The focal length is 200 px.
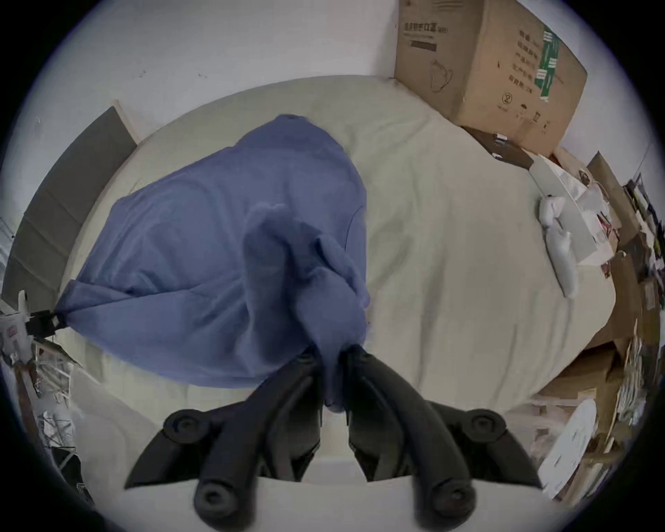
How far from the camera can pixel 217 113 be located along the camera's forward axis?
48.7 centimetres

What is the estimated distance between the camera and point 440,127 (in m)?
0.35

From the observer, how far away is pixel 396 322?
175 mm

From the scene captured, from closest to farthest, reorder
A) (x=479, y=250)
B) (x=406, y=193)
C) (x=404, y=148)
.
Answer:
(x=479, y=250)
(x=406, y=193)
(x=404, y=148)

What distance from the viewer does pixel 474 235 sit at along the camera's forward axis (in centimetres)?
21.5

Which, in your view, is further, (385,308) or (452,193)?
(452,193)

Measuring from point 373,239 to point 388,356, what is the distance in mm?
124

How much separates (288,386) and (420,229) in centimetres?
21.7

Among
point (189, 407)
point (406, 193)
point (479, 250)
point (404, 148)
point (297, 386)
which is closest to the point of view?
point (297, 386)

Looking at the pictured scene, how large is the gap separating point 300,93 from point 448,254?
2.198ft

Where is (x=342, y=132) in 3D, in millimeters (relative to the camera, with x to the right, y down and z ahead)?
(19, -260, 325)

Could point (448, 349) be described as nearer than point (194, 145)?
Yes

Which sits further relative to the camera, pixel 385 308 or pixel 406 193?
pixel 406 193

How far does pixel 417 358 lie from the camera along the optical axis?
0.16 m

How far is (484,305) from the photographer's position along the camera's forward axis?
0.576 feet

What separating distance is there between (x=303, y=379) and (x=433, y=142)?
44.0 centimetres

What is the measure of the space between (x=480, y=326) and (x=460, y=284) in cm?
5.2

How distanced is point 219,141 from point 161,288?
1.225 ft

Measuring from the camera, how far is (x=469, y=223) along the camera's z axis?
0.732ft

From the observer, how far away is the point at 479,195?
0.814 ft

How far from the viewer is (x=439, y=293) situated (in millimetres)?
185

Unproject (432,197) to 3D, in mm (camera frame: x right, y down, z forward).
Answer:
(141, -96, 243)

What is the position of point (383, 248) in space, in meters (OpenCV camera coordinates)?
(0.056, -0.019, 0.210)
